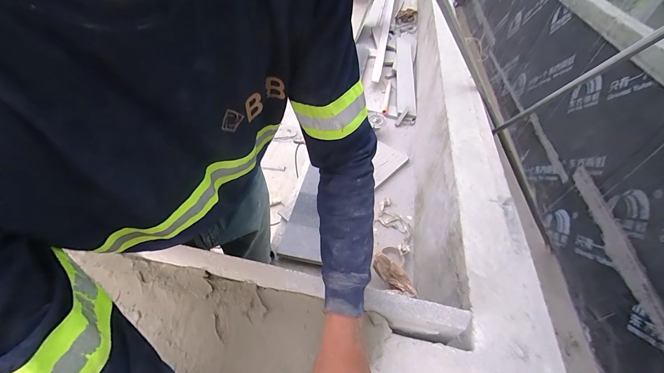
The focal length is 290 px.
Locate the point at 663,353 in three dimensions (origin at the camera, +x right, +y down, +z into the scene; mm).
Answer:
(1402, 706, 1209)

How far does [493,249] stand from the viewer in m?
0.56

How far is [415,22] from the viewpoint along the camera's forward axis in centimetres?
251.0

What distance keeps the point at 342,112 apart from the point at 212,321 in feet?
1.16

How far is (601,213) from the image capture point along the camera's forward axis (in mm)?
1630

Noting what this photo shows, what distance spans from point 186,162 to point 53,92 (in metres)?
0.12

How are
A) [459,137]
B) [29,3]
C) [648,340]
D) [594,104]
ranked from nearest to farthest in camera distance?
1. [29,3]
2. [459,137]
3. [648,340]
4. [594,104]

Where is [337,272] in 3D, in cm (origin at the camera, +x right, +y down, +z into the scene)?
(0.7, 10.6, 35.2)

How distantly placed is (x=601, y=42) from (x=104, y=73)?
2.50 metres

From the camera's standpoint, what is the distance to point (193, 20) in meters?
0.19

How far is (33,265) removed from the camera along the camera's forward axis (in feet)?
0.58

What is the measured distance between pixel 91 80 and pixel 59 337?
0.16 meters

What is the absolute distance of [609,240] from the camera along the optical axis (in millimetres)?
1549

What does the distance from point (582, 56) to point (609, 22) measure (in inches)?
9.15

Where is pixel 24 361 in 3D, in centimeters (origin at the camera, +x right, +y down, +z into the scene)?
(-17.7, 10.1, 16.4)

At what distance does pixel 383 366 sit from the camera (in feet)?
1.36

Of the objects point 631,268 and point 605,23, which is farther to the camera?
point 605,23

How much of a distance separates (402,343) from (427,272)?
0.36 meters

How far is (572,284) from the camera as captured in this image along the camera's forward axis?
1676 millimetres

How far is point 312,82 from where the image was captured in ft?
1.01

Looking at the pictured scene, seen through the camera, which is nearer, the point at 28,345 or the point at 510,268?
the point at 28,345

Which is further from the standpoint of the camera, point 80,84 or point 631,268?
point 631,268

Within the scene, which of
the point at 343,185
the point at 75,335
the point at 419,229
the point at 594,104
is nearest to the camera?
the point at 75,335
